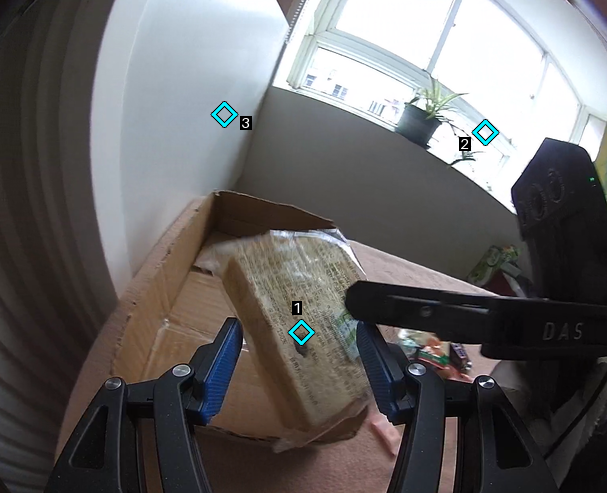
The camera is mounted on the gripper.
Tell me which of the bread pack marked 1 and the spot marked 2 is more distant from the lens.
the spot marked 2
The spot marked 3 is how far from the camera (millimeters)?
376 mm
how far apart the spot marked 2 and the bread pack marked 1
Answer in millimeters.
1906 mm
